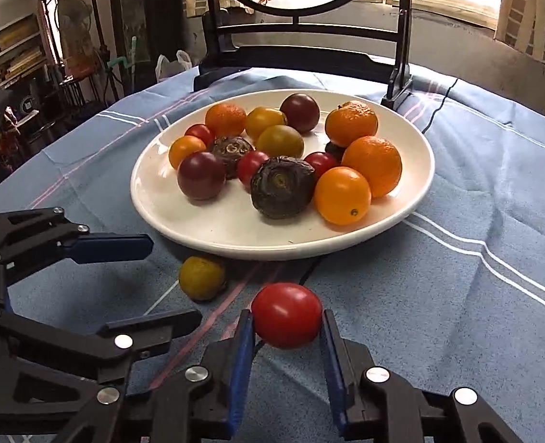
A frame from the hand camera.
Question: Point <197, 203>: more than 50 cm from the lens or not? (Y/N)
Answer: N

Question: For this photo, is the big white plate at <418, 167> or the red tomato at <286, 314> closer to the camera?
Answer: the red tomato

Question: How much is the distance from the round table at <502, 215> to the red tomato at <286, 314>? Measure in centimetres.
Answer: 22.1 cm

